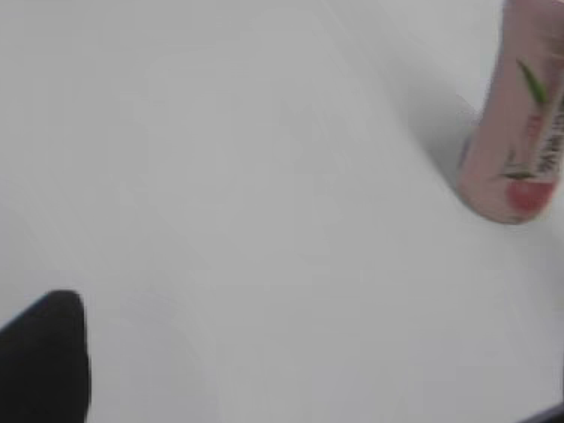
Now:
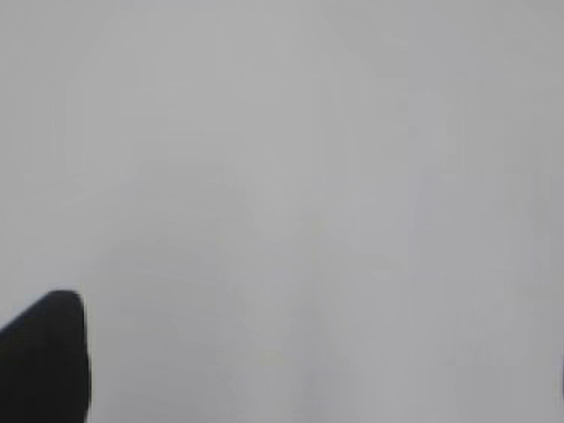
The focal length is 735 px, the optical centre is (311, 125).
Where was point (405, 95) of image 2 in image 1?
[150, 92]
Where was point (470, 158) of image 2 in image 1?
[228, 137]
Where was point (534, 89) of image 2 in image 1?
[271, 55]
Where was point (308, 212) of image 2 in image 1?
[78, 239]
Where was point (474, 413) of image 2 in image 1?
[289, 375]
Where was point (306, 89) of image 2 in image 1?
[44, 113]
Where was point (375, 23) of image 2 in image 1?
[101, 27]
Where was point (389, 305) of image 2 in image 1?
[184, 304]
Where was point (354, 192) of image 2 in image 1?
[122, 204]
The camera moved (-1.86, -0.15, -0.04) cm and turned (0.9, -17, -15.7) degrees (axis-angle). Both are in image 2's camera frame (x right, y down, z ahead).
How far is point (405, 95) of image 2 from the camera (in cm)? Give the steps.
Match in image 1: (150, 92)
Lens distortion: small
With the camera's turn undone = (150, 92) rotated by (-0.9, 17, 15.7) degrees = (381, 92)
Parallax in x = 381 − 405 = -24 px
Pixels from centre = 381 − 311 = 70 px
Depth = (focal length × move right − pixels from centre × move ahead) / parallax = (735 × (-1.86) − 70 × (-0.04)) / (-24) = (-1367.1 − (-2.8)) / (-24) = -1364.3 / (-24) = 56.8 cm
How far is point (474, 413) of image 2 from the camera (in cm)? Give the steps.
Match in image 1: (289, 375)
Lens distortion: small
With the camera's turn undone = (289, 375) rotated by (-0.9, 17, 15.7) degrees = (438, 408)
Parallax in x = 438 − 474 = -36 px
Pixels from centre = 438 − 311 = 127 px
Depth = (focal length × move right − pixels from centre × move ahead) / parallax = (735 × (-1.86) − 127 × (-0.04)) / (-36) = (-1367.1 − (-5.08)) / (-36) = -1362.02 / (-36) = 37.8 cm
